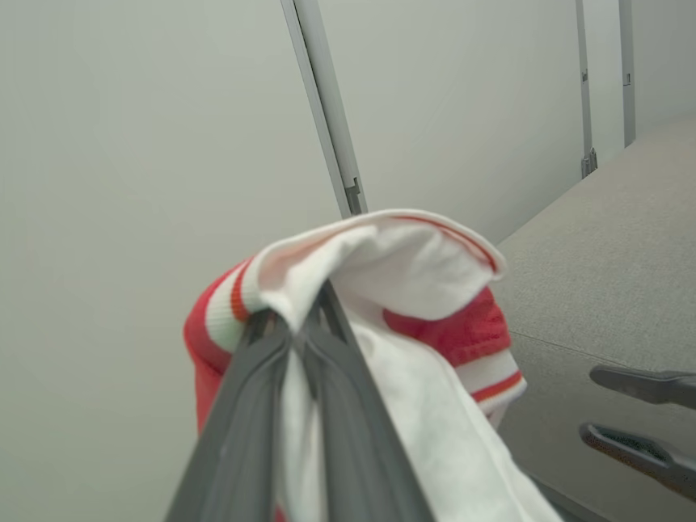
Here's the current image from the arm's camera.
Please verify whether the lens is less than 190 mm from the surface at column 371, row 311.
a. Yes
b. No
a
Range to the surface at column 609, row 409?
a. 267 mm
b. 439 mm
b
Is the surface at column 78, row 155 more than 200 mm from where the picture was taken?
a. Yes
b. No
a
Give me the range from the camera to the surface at column 285, row 155.
a. 679 mm
b. 1306 mm
a
Please identify which of the surface at column 520, row 206 and the surface at column 115, row 410 is nearest the camera.
a. the surface at column 520, row 206
b. the surface at column 115, row 410
b
Estimate depth: the surface at column 504, row 203.
a. 2220 mm
b. 1194 mm
b
How far from the surface at column 115, row 410 is the surface at column 371, row 311?
a. 592 mm
b. 1087 mm
a
